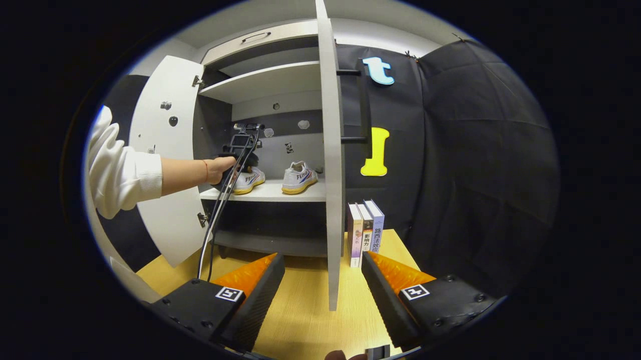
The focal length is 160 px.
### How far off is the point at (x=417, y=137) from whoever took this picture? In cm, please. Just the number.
84.4

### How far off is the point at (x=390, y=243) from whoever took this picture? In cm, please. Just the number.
69.2

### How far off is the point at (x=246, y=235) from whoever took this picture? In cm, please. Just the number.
54.5

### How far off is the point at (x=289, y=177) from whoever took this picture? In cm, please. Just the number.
43.9

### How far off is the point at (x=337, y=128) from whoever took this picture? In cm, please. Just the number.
13.0

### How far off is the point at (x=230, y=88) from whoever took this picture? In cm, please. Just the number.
43.0

